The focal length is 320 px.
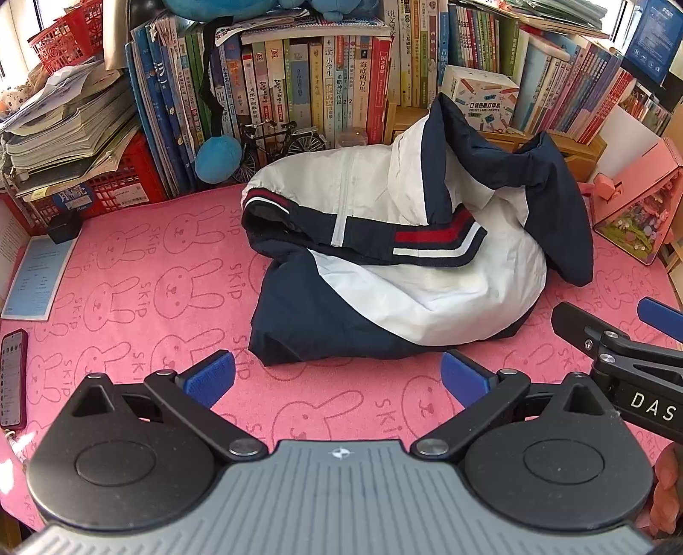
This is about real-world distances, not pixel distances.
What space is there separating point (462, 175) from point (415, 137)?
68 millimetres

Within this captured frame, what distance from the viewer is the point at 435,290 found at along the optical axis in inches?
12.98

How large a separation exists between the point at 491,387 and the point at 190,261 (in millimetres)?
405

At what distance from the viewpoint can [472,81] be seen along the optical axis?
37.8cm

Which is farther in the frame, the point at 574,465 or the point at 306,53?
the point at 306,53

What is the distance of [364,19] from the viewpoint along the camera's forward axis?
34.1cm

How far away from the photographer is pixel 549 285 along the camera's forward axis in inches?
15.86

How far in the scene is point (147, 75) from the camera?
296 mm

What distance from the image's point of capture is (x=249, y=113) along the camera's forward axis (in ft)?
1.381

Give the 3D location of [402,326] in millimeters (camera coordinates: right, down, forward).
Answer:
(58, 45, 296)

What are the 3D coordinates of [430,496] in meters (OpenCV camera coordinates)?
(0.016, 0.040, 0.047)

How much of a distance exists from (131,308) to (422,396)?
38.1 centimetres

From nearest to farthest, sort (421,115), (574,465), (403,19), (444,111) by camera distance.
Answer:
(574,465) < (444,111) < (403,19) < (421,115)

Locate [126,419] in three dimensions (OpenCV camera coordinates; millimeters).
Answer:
(-53, 35, 61)

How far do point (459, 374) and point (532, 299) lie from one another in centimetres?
28.5

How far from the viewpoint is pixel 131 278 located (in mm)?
386

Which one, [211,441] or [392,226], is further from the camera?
[392,226]

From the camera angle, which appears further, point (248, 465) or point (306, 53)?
point (306, 53)

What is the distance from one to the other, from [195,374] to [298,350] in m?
0.200

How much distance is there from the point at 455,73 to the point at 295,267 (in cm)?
36.8

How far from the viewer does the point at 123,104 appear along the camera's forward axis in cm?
33.6

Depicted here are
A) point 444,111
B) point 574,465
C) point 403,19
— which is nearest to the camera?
point 574,465

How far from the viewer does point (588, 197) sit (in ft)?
1.682
